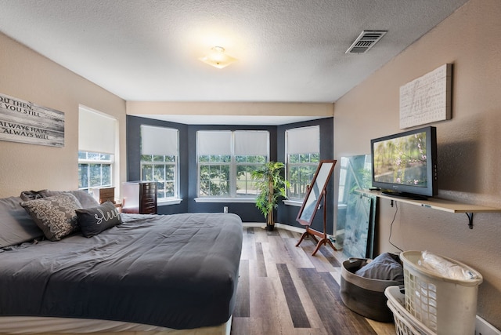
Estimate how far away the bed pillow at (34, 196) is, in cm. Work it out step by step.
Edges: (19, 196), (45, 193)
Real size ≈ 25.2 cm
Size in pixels = sqrt((45 - 19)^2 + (196 - 193)^2) = 26 px
Focal length ≈ 220 px
Depth = focal length * real size / size in pixels = 220 * 25.2 / 26 = 213.2 cm
